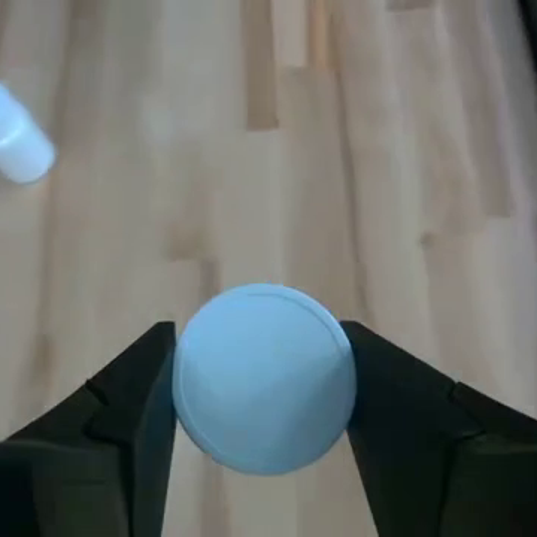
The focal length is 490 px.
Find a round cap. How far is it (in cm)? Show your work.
Position in the image: (264, 370)
Endpoints: (264, 284), (264, 473)
Apparent span = 473 - 284 = 189 px
Physical span ~ 3.5 cm
Distance = focal length * physical span / apparent span = 490 * 3.5 / 189 = 9.1 cm
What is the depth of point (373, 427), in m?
0.085
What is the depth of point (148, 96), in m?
0.375
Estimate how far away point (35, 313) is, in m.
0.327
